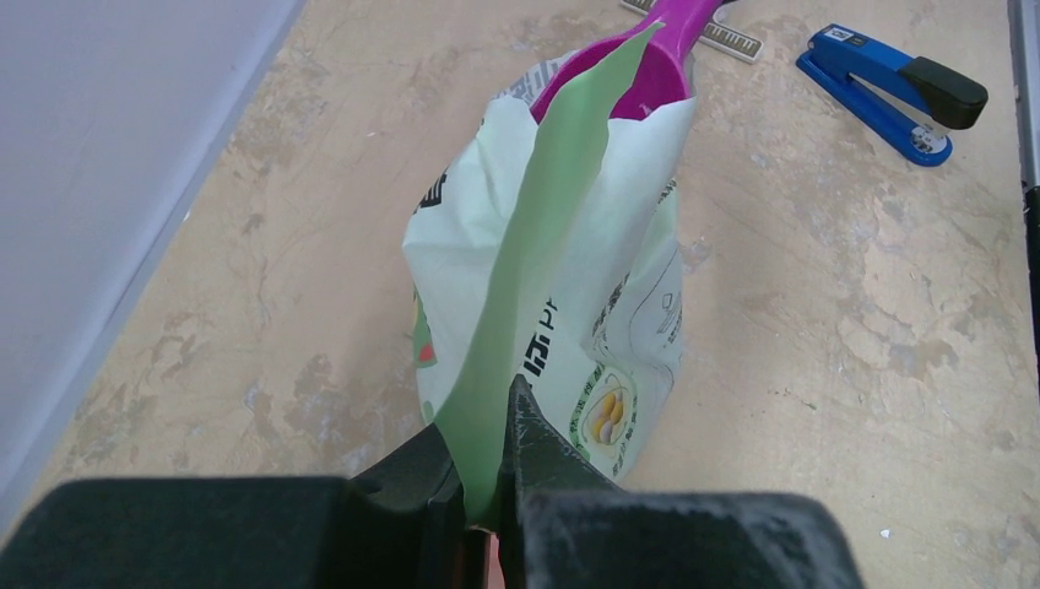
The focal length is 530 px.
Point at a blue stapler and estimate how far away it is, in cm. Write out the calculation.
Pixel: (900, 91)
Edge pixels: (810, 38), (954, 128)
Span in pixels = sqrt((954 - 810)^2 + (128 - 38)^2) = 170 px
Actual span ≈ 14.0 cm
Depth = focal length * actual span / span in pixels = 530 * 14.0 / 170 = 43.6 cm
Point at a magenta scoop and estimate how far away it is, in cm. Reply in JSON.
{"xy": [659, 88], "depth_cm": 21.4}
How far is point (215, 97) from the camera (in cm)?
52.1
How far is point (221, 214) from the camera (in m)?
0.480
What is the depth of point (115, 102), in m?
0.435
